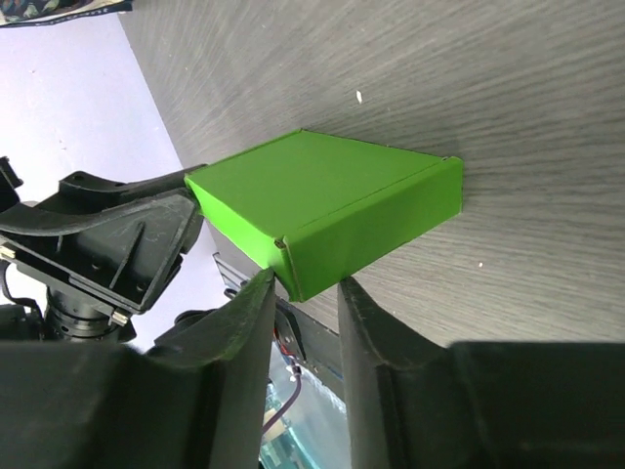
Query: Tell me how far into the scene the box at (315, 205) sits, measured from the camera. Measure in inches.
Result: 5.5
